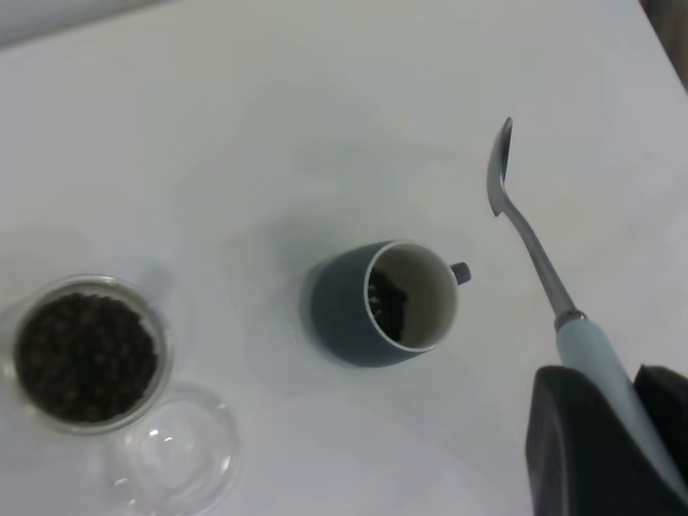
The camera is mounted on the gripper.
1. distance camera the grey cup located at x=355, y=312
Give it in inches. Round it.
I'd say 18 inches.
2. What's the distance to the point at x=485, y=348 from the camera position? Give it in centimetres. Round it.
Roughly 61 centimetres from the viewpoint.
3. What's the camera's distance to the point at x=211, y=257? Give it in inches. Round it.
The point at x=211, y=257 sits about 20 inches away.
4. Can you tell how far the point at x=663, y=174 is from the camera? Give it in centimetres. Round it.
I'd estimate 78 centimetres.
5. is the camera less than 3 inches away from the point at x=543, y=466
no
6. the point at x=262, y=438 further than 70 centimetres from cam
no
